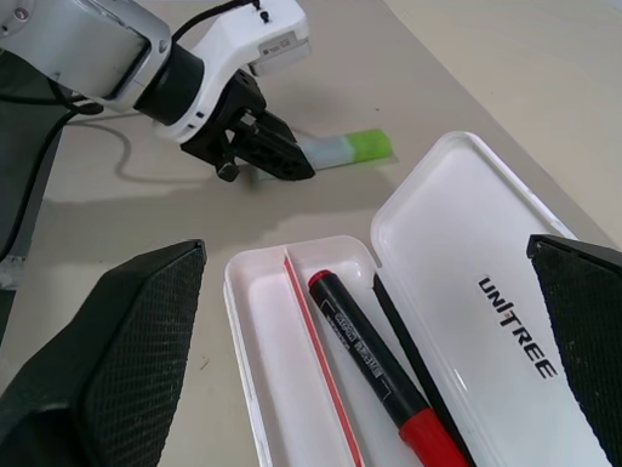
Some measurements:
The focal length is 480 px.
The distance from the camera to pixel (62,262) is 12in.
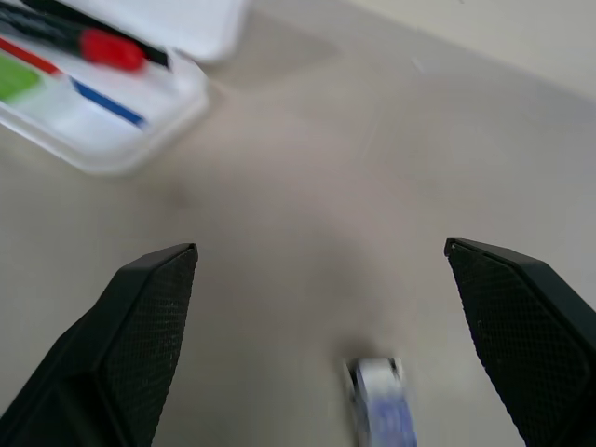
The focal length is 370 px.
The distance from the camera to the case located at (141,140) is 8in.
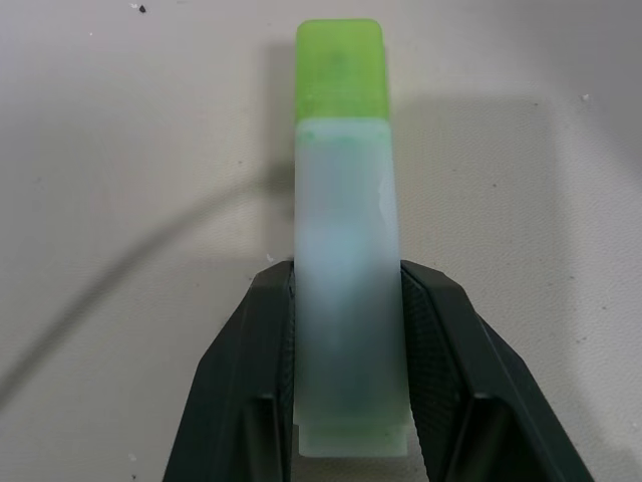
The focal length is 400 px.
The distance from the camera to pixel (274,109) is 4in.
